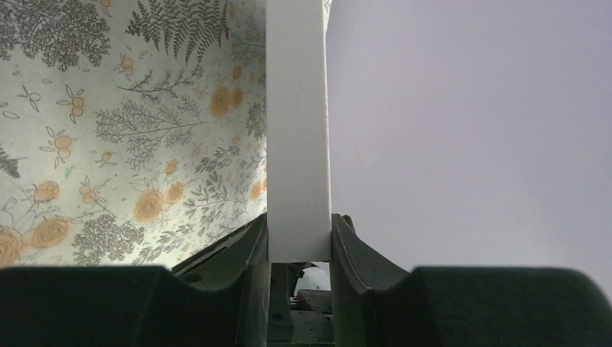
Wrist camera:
Judging by depth only, is the spot at pixel (44, 79) nearer to the viewer than the spot at pixel (289, 89)? True or false? False
What's the distance from my viewpoint to the spot at pixel (219, 215)? ~0.521 meters
If you stretched a string from the spot at pixel (66, 76) straight to the spot at pixel (211, 158), how long would it be? ~0.222 meters
how about the spot at pixel (538, 223), is it farther than 1.1 meters from the camera
True or false? False
At what distance from the camera does the spot at pixel (66, 76) appear? ~0.253 meters
